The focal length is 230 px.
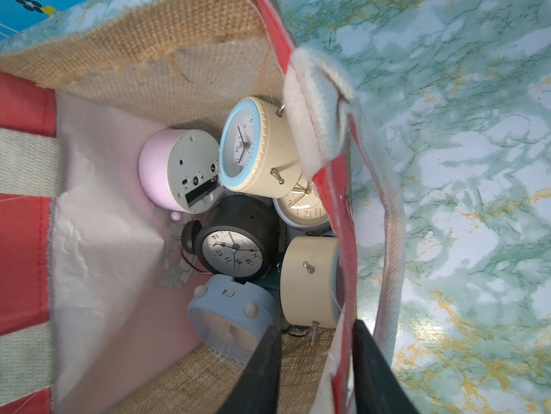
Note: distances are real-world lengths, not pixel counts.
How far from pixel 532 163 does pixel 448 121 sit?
99mm

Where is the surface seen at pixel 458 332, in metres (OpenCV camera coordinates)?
(0.219, 0.140, 0.253)

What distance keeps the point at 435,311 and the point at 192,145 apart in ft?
1.094

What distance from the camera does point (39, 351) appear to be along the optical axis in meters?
0.179

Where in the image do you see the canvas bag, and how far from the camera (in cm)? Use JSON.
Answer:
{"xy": [179, 64], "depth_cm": 14.6}

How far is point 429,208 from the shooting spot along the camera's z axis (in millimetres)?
266

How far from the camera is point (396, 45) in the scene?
28.6 cm

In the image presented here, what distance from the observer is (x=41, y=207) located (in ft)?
0.575

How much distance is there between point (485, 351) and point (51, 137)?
442mm

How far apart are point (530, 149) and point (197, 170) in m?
0.373

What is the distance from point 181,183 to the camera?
24.3 cm

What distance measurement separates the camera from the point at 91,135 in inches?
7.64

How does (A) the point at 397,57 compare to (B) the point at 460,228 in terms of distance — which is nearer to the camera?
(B) the point at 460,228

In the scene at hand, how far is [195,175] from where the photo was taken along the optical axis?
0.257 meters

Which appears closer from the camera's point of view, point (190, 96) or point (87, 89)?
point (87, 89)

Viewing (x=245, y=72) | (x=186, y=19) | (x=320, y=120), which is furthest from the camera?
(x=245, y=72)

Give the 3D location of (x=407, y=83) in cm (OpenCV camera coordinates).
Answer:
(17.2, -14.9, 27.9)

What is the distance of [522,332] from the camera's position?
0.228 m
